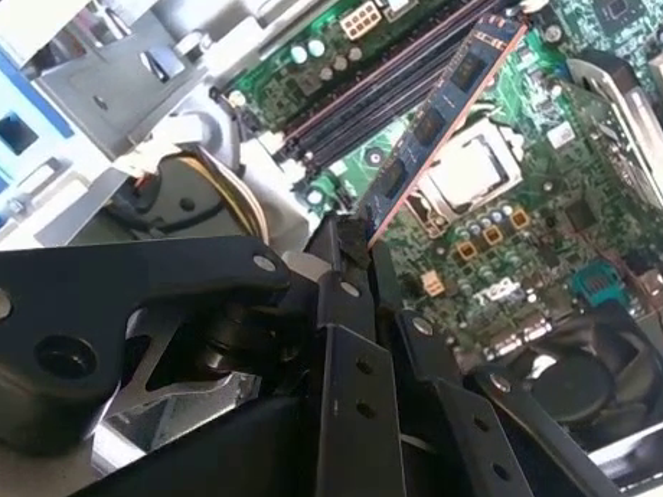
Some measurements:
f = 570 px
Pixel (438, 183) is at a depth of thirty-four centimetres.
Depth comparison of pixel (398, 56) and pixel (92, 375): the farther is pixel (398, 56).
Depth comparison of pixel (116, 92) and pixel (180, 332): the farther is pixel (116, 92).
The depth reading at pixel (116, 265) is nine centimetres.
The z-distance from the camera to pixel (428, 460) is nine centimetres.
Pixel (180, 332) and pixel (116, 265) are two centimetres apart.
